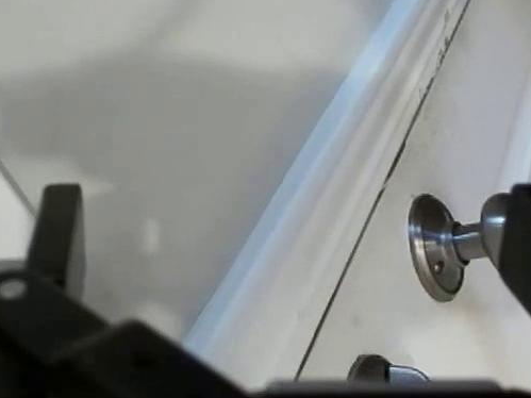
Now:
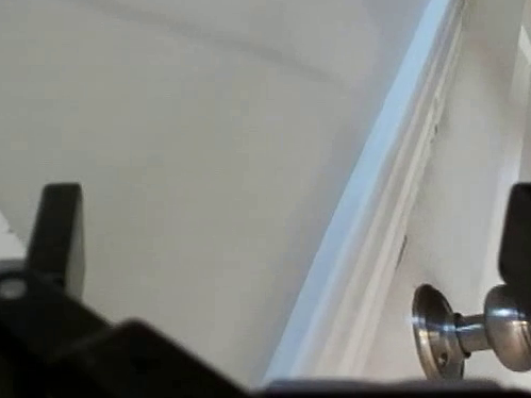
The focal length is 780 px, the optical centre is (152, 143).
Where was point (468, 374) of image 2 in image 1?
[467, 282]
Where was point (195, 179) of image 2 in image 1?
[165, 78]
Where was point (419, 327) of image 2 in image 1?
[415, 236]
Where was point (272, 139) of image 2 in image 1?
[255, 45]
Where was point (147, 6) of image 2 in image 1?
out of view
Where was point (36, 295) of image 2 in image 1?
on the gripper
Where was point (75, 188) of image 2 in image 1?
on the gripper
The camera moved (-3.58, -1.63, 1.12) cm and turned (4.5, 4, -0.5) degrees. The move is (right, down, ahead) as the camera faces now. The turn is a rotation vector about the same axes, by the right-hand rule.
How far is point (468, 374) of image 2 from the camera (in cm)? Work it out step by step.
Match in image 1: (467, 282)
Lens distortion: small
With the camera's turn undone = (467, 282) rotated by (-4.5, -4, 0.5) degrees = (409, 344)
Shift in x = 409 - 468 = -59 px
Pixels from centre = 409 - 152 = 257 px
Depth = (focal length · move right - pixels from centre · move ahead) / shift = (780 · (-3.58) - 257 · 1.12) / (-59) = (-2792.4 - 287.84) / (-59) = -3080.24 / (-59) = 52.2 cm
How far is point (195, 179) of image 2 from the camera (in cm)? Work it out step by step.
Match in image 1: (165, 78)
Lens distortion: small
With the camera's turn undone = (165, 78) rotated by (-4.5, -4, 0.5) degrees = (111, 139)
Shift in x = 111 - 195 = -84 px
Pixels from centre = 111 - 152 = -41 px
Depth = (focal length · move right - pixels from centre · move ahead) / shift = (780 · (-3.58) - (-41) · 1.12) / (-84) = (-2792.4 - (-45.92)) / (-84) = -2746.48 / (-84) = 32.7 cm
